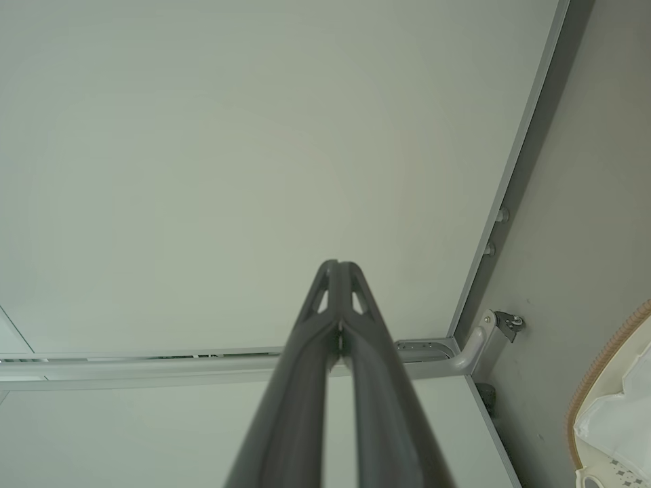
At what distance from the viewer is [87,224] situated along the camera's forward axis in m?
0.662

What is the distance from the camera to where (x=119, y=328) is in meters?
0.832

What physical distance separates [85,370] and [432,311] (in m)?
0.900

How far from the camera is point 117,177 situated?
61.5cm

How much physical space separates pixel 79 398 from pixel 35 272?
30.4cm

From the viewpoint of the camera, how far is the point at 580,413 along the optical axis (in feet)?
1.353

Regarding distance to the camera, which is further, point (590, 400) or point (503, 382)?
point (503, 382)

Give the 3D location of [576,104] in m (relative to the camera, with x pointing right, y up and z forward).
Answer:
(0.451, 0.250, 0.577)

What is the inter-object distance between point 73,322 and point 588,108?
1175 mm

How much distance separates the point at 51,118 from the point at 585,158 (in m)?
0.916

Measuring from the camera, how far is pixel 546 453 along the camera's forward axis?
2.179 feet

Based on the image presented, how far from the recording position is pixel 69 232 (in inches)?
26.21

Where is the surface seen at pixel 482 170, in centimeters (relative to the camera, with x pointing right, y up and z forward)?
(32.0, 15.0, 66.9)

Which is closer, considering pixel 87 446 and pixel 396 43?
pixel 396 43

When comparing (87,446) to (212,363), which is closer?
(87,446)

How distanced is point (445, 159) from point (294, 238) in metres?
0.352

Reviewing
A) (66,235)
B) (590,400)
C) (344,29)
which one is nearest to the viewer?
(590,400)

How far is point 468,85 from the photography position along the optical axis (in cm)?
57.4

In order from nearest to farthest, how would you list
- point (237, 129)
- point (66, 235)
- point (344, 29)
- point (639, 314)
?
point (639, 314), point (344, 29), point (237, 129), point (66, 235)

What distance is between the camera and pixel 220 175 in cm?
63.5

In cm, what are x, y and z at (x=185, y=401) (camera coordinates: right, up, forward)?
(-32.1, -36.3, 76.1)

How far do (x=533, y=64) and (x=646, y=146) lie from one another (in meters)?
0.225

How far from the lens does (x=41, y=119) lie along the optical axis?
0.545 metres
